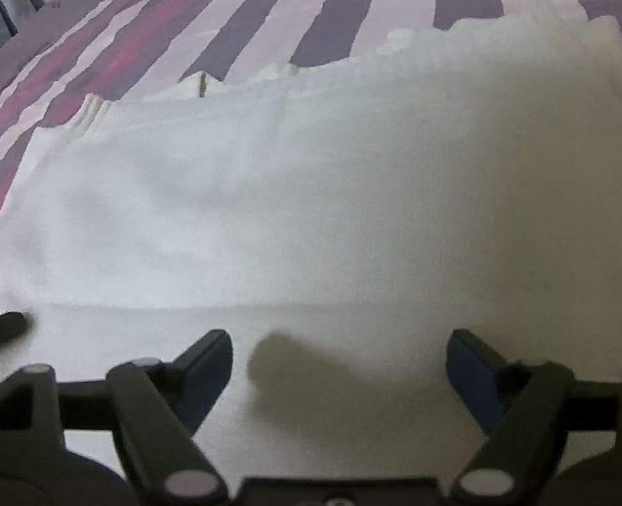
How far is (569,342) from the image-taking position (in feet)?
0.481

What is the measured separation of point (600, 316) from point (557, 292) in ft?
0.059

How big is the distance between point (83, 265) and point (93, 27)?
0.583 metres

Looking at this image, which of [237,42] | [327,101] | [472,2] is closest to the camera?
[327,101]

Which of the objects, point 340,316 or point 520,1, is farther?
point 520,1

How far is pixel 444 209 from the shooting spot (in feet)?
0.657

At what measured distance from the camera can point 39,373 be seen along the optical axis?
8.5 cm

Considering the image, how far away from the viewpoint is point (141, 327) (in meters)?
0.212

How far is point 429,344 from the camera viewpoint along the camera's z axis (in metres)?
0.165

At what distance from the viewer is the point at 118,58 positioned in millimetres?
493

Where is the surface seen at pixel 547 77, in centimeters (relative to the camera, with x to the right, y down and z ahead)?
(12.3, -9.1, 23.0)

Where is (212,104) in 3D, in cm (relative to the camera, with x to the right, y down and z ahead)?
(-6.7, -9.8, 31.9)

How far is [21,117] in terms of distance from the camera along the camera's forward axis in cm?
49.6

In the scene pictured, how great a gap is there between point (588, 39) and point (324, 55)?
0.573 feet

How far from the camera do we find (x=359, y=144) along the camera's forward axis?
243 millimetres

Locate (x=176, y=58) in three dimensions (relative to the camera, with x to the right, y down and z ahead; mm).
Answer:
(-124, -173, 420)

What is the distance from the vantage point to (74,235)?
0.900 feet

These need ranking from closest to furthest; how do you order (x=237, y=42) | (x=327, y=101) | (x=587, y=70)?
1. (x=587, y=70)
2. (x=327, y=101)
3. (x=237, y=42)

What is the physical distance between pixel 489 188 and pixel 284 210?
9.2cm

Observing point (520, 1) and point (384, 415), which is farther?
point (520, 1)

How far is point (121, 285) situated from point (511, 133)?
0.657 ft

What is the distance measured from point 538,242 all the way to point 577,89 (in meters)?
0.102
